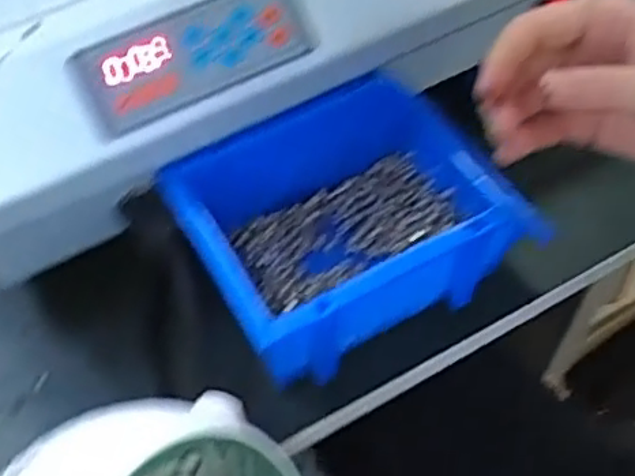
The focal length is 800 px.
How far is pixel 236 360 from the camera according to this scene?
0.428 meters

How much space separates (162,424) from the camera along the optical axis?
0.311 meters

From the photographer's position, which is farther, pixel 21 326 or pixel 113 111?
pixel 21 326

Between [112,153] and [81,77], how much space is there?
3.8 cm

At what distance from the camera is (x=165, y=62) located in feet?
1.245

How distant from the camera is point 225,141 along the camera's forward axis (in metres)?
0.414

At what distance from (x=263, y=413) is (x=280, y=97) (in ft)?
0.556

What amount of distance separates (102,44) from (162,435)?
0.594 ft

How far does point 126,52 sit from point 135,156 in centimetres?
4.9

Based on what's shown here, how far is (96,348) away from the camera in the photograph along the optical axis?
435 millimetres

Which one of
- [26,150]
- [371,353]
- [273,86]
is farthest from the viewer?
[371,353]

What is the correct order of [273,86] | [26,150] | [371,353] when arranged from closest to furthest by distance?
[26,150] < [273,86] < [371,353]

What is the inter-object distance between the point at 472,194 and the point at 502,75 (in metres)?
0.136

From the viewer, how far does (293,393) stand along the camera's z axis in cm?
43.4

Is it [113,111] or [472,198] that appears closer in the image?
[113,111]

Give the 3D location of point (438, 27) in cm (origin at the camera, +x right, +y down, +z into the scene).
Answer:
(6.6, -11.5, 43.9)

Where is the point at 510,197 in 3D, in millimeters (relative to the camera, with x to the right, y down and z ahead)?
(111, -24, 463)

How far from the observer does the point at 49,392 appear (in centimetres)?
43.1

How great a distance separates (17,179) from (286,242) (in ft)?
0.541

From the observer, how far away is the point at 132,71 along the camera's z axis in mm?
376

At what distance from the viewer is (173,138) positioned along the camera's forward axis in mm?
389

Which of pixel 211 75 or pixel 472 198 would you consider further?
pixel 472 198

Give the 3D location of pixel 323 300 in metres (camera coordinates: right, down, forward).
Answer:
(0.003, 0.029, 0.367)
